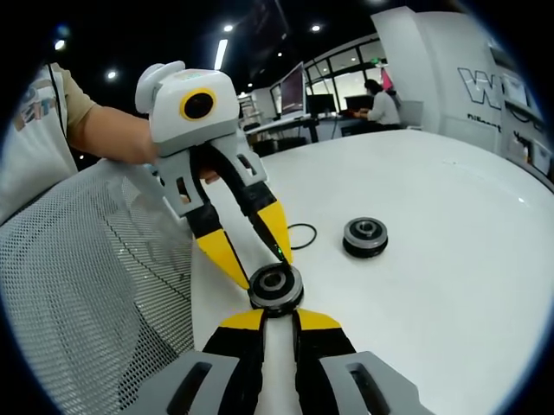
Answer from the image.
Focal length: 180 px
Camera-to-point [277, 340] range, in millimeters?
104 millimetres
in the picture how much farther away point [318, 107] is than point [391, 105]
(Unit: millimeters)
655 millimetres
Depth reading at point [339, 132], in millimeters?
1877 millimetres
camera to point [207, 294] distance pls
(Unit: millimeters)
150 millimetres
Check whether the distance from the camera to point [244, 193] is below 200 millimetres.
yes
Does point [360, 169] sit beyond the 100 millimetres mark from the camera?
yes
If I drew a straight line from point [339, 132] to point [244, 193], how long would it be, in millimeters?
2133 millimetres
